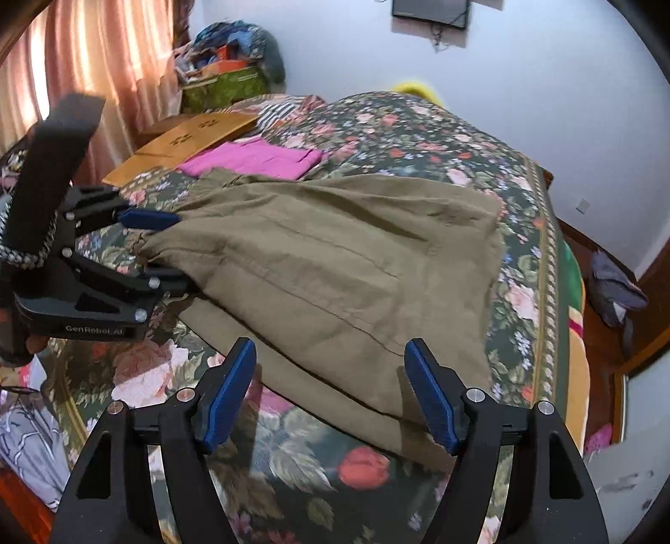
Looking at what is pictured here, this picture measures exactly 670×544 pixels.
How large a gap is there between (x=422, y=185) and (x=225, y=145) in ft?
1.491

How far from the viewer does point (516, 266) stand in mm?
294

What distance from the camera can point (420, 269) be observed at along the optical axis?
0.225 m

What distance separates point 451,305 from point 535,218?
0.290 meters

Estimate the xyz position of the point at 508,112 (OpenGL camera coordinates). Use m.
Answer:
(0.967, 0.892, -1.007)

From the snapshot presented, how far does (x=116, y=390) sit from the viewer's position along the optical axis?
103mm

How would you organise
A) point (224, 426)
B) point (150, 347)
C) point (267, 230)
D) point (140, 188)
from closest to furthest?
point (224, 426), point (150, 347), point (267, 230), point (140, 188)

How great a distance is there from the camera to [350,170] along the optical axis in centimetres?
38.4

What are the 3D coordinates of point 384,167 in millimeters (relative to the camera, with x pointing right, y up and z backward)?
(75, 156, -365)

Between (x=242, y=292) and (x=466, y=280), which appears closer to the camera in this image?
(x=242, y=292)

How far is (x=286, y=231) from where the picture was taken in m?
0.188

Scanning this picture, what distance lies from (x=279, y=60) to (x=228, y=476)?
6.237 feet

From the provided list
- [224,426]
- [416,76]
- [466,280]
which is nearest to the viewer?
[224,426]

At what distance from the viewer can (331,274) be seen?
15.5 centimetres

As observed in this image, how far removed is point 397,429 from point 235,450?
0.082 metres

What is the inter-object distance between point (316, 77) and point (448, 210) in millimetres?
1611

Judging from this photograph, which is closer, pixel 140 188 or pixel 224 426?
pixel 224 426

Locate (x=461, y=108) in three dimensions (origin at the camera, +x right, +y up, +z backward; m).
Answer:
(0.718, 0.926, -1.137)

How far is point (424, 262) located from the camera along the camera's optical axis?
0.237 metres

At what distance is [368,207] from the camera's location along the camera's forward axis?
0.247 m

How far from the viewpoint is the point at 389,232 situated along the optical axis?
0.252m

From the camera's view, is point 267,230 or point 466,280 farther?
point 466,280

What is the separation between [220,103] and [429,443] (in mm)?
1745
